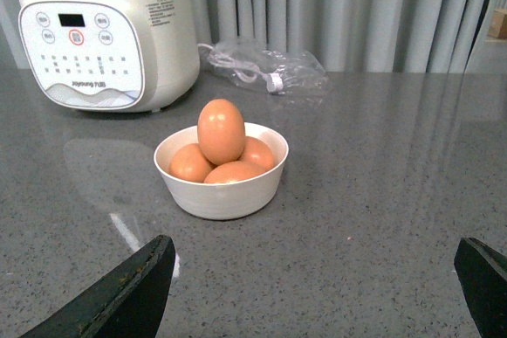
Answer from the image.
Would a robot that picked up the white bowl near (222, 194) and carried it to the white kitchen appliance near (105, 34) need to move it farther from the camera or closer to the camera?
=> farther
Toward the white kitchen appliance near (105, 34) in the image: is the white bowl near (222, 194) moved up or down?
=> up
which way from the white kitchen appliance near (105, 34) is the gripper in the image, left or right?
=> right
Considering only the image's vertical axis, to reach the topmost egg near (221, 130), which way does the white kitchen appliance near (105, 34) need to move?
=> down
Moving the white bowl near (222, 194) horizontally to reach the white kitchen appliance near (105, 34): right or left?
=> left
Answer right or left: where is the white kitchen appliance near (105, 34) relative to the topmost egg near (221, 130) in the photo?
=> left
